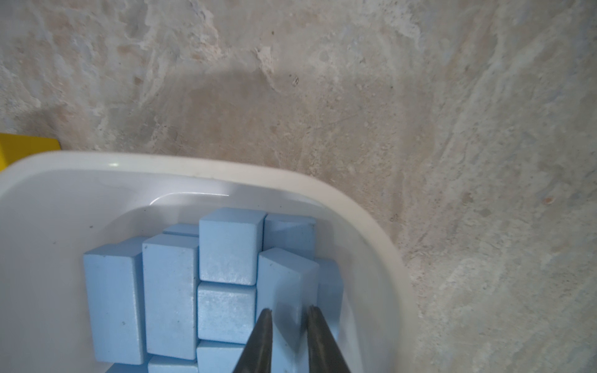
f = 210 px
### What planar nudge makes the fingers point straight at the tilted block at (284, 274), in cm?
In the wrist camera view, aligning the jaws with the tilted block at (284, 274) takes a move of 0.3 centimetres left and 1.6 centimetres up.

